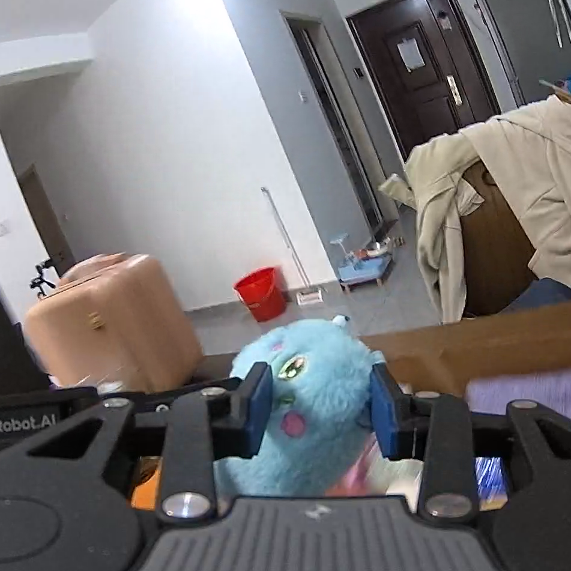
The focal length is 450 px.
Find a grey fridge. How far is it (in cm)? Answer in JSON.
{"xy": [528, 15], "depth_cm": 221.1}
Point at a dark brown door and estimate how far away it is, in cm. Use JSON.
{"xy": [423, 74], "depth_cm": 421.4}
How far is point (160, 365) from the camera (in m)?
0.653
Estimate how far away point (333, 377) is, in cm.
14.1
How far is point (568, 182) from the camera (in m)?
0.857
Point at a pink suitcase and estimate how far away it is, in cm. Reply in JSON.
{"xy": [114, 323], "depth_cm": 61.5}
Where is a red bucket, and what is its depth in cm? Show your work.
Position in the image: (261, 292)
Edges: (245, 306), (285, 281)
Span in the image = sqrt((285 - 245)^2 + (306 - 281)^2) = 47 px
True span ≈ 34.8 cm
Depth = focal length * true span / span in the image = 450 * 34.8 / 47 = 333.2 cm
